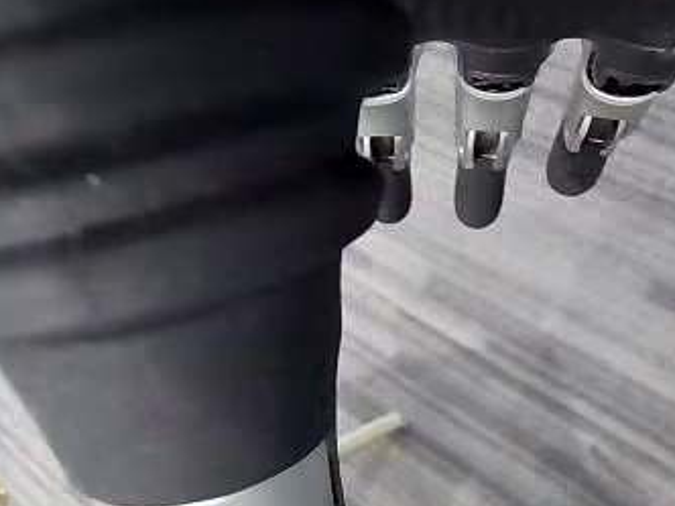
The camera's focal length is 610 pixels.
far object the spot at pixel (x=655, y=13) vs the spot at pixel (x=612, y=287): the spot at pixel (x=612, y=287)
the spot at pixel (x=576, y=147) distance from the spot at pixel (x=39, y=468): 1355 mm
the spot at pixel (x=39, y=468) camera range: 1249 mm
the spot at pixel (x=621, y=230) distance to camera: 602 mm
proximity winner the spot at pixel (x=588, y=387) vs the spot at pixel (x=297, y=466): the spot at pixel (x=297, y=466)
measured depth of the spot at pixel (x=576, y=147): 168 mm
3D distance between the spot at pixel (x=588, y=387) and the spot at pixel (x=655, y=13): 592 mm
